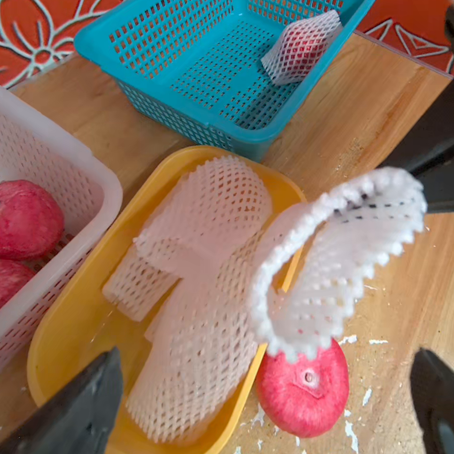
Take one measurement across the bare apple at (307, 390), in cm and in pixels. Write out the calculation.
Physical size ~ 7.7 cm
Opposite edges: (259, 400), (349, 383)
Size in the image = sqrt((349 - 259)**2 + (400 - 383)**2) = 92 px
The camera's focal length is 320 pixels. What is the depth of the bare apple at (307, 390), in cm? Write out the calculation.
Distance from the camera = focal length * physical size / size in the image = 320 * 7.7 / 92 = 26.8 cm
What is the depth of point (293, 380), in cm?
25.6
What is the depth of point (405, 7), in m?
0.578
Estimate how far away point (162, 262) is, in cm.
26.5
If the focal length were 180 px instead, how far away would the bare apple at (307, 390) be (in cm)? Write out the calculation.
Distance from the camera = focal length * physical size / size in the image = 180 * 7.7 / 92 = 15.1 cm
